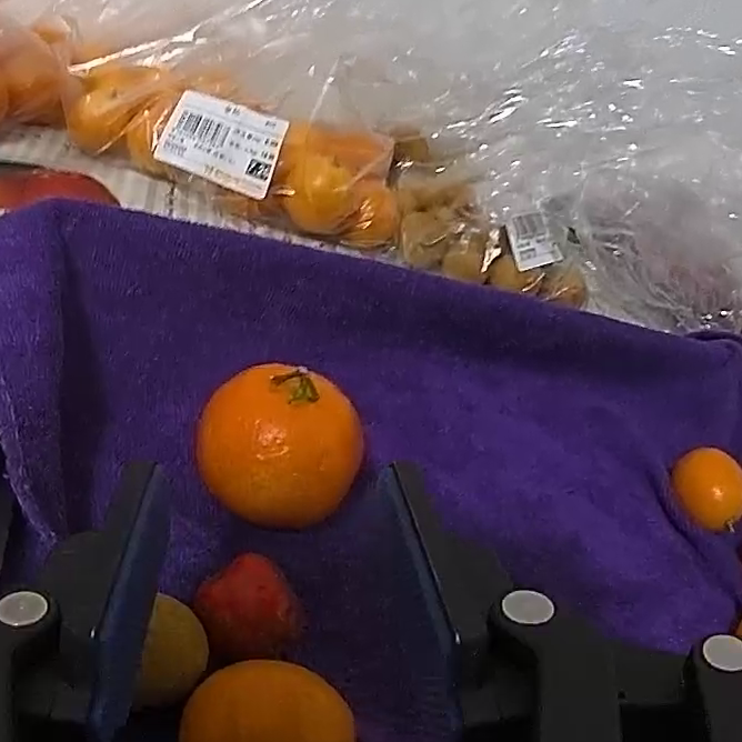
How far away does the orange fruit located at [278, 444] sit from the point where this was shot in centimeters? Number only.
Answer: 16.1
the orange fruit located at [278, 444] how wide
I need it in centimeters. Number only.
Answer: 4.2
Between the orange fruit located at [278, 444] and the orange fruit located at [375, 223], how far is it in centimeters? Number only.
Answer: 17.9
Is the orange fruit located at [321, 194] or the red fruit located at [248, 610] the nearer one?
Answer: red fruit
